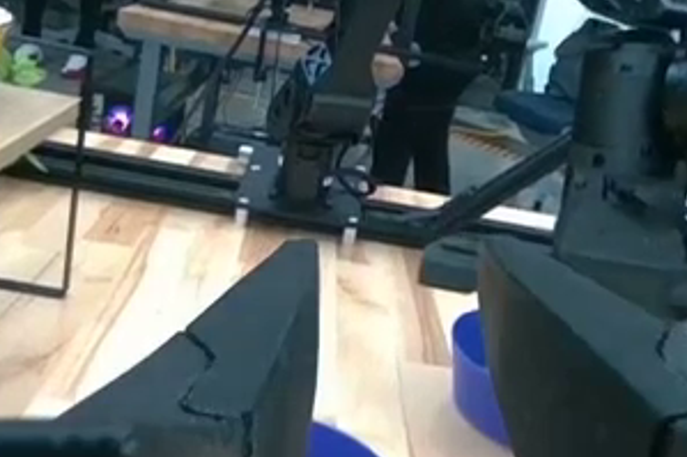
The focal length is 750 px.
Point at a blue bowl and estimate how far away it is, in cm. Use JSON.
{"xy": [462, 386], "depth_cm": 49.7}
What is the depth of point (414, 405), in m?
0.502
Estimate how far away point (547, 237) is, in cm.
82.8
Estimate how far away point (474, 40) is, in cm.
214.6
